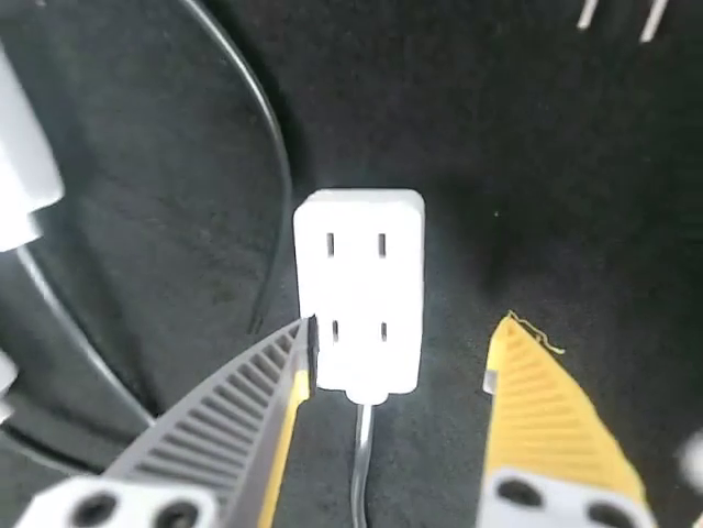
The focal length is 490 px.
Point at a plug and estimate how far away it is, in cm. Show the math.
Location: (359, 237)
Endpoints: (359, 189), (359, 403)
Span in the image = 403 - 189 = 214 px
Actual span ≈ 6.0 cm
Distance = focal length * actual span / span in the image = 490 * 6.0 / 214 = 13.7 cm
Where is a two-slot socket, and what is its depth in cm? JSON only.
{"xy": [331, 235], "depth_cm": 12.8}
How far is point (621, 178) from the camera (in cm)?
12.8
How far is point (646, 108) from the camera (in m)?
0.122
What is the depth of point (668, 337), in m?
0.137
